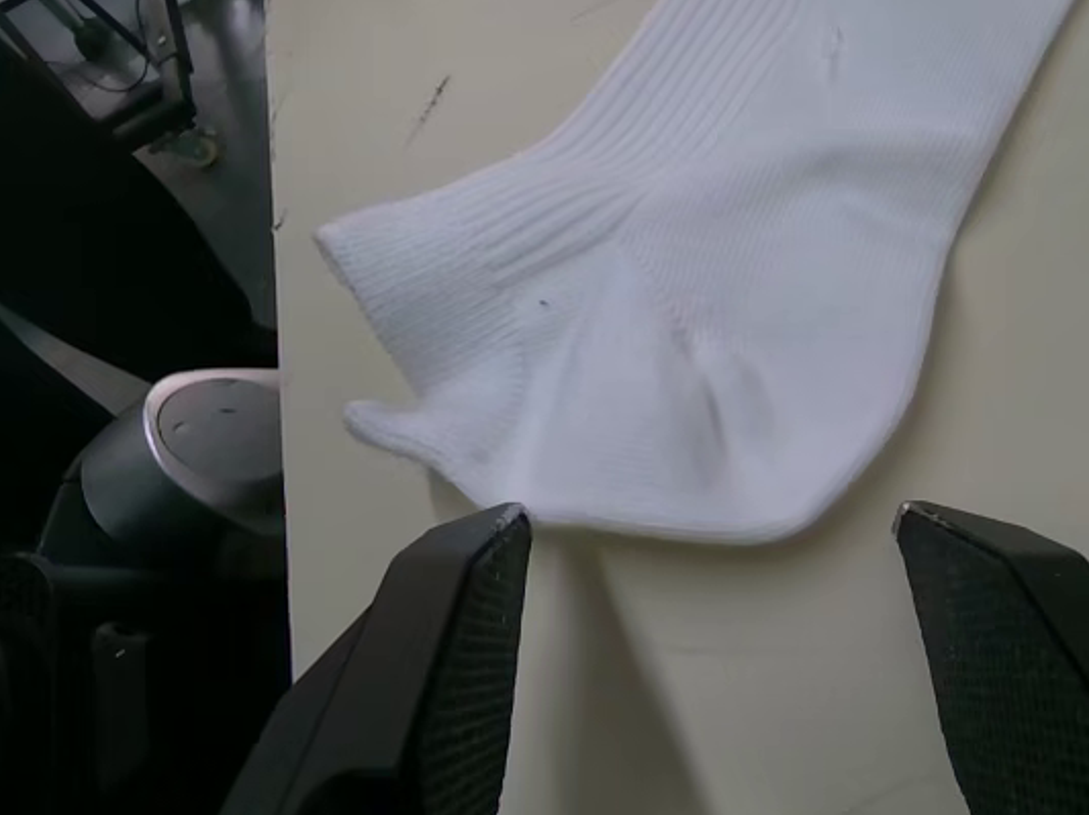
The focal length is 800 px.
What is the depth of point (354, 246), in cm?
14.2
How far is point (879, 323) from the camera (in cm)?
11.5
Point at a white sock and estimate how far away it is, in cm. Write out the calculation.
Position in the image: (654, 325)
Edges: (323, 250), (949, 250)
Size in pixels = 949 - 323 = 626 px
Actual size: about 10.6 cm
Depth = focal length * actual size / size in pixels = 800 * 10.6 / 626 = 13.5 cm
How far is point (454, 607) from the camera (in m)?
0.07
